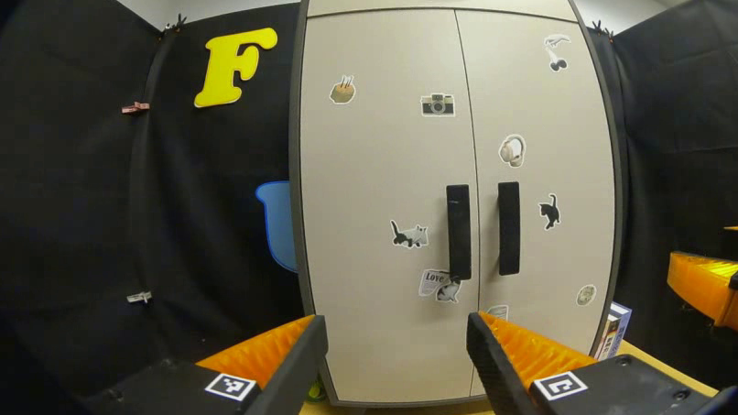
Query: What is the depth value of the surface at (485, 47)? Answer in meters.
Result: 0.374m
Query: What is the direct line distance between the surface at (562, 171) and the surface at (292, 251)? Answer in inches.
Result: 28.5in
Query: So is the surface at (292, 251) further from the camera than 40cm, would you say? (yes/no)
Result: yes
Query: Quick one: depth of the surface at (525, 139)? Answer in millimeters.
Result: 379mm
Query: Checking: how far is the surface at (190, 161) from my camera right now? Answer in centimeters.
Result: 81.8cm
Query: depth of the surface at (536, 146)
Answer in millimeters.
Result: 378mm
